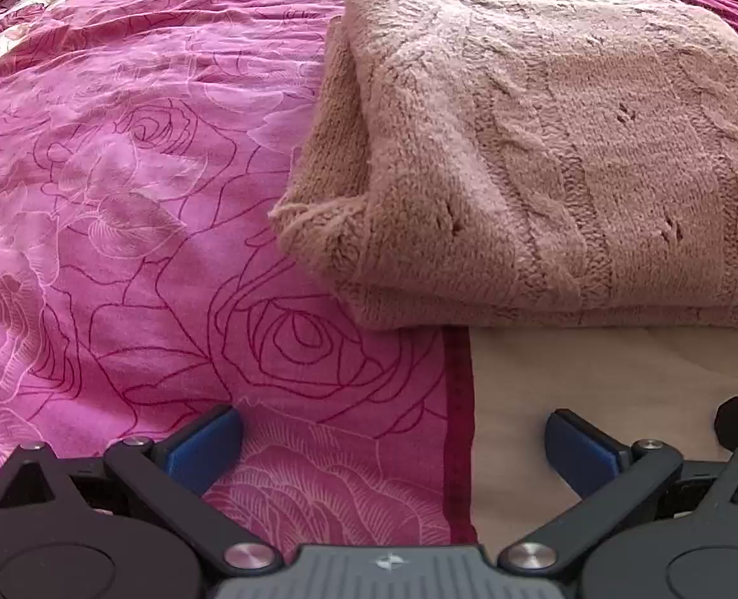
[request] ok so pixel (x=574, y=407) and pixel (x=47, y=43), which one is further away from the camera in this shot
[reply] pixel (x=47, y=43)
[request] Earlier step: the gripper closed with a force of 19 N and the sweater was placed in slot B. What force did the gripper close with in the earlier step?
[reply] 19 N
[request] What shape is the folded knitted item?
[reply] Roughly rectangular, with rounded corners
[request] depth from camera for the bedspread at (x=73, y=189)
Use inches.
[reply] 8 inches
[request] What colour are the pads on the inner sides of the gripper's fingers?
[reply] Dark blue
[request] Distance of pixel (x=32, y=128) from the lens? Use inches.
[reply] 9 inches
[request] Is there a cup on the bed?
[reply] No, there is no cup in view.
